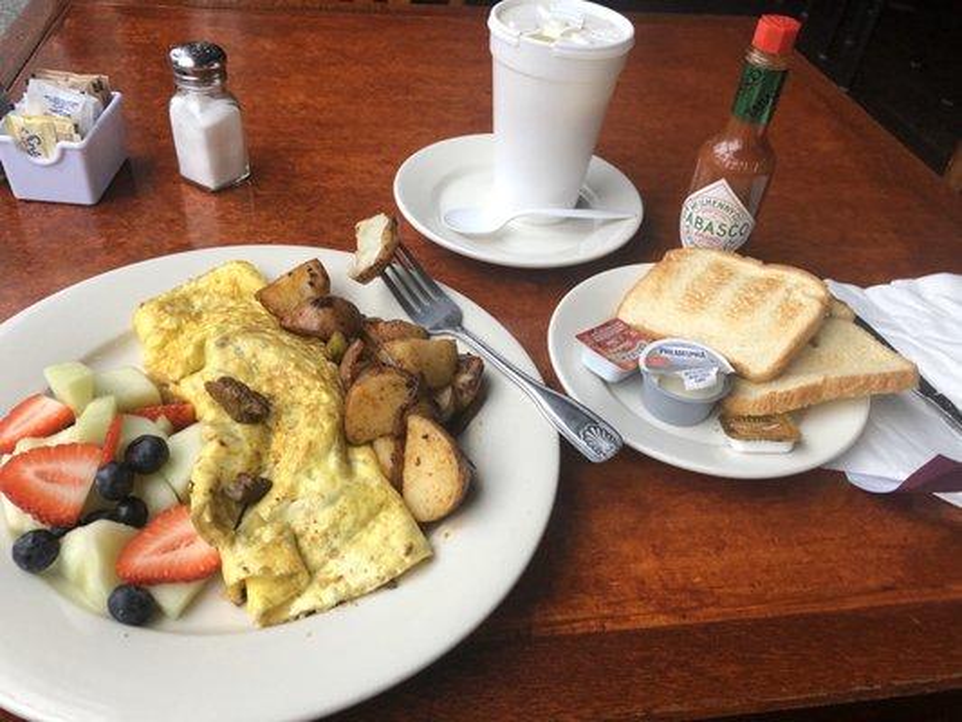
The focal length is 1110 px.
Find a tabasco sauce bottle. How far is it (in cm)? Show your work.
Position in the image: (740, 147)
Edge pixels: (708, 246), (782, 15)
Size in the image = √((782 - 708)² + (246 - 15)²) = 243 px
True size ≈ 13.8 cm
Depth = focal length · true size / size in the image = 1110 · 13.8 / 243 = 63.0 cm
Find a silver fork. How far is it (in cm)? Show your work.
Position in the image: (450, 323)
Edge pixels: (387, 268), (614, 453)
Size in the image = √((614 - 387)² + (453 - 268)²) = 293 px
True size ≈ 15.4 cm
Depth = focal length · true size / size in the image = 1110 · 15.4 / 293 = 58.3 cm
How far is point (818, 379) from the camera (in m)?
0.565
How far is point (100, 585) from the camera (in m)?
0.466
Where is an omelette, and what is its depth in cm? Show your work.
Position in the image: (293, 450)
Edge pixels: (192, 280), (347, 598)
Size in the image = √((347 - 192)² + (598 - 280)²) = 354 px
True size ≈ 16.2 cm
Depth = focal length · true size / size in the image = 1110 · 16.2 / 354 = 50.8 cm
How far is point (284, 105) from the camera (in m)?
0.783
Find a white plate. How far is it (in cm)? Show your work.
Position in the image: (665, 437)
Edge pixels: (549, 333), (816, 466)
Size in the image = √((816 - 549)² + (466 - 333)²) = 298 px
True size ≈ 14.9 cm
Depth = focal length · true size / size in the image = 1110 · 14.9 / 298 = 55.5 cm
